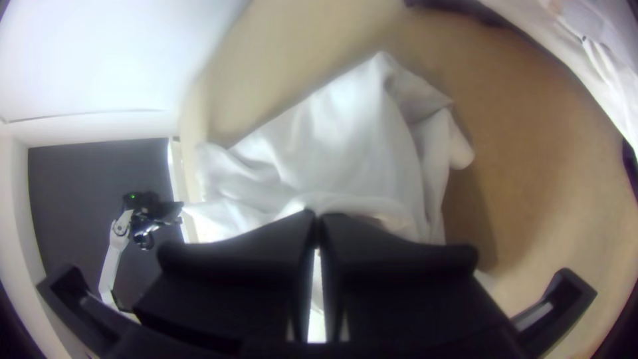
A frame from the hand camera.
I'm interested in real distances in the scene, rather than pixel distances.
Can you estimate how far the point at (178, 9) is from the point at (476, 149)? Reply in plain English.
Answer: The direct distance between the point at (476, 149) and the point at (178, 9) works out to 0.705 metres.
Judging by depth only, is the point at (310, 43) nearer to the viewer than the point at (463, 171)?
Answer: no
How far away does the point at (222, 50) sit from the point where this was shot? Reply in plain English.
Answer: From the lens, the point at (222, 50) is about 0.436 metres away.
Measure the straight-line distance from the point at (310, 43) to the point at (190, 183). Reply in plain English.
Answer: Measured point to point, the point at (310, 43) and the point at (190, 183) are 0.646 metres apart.
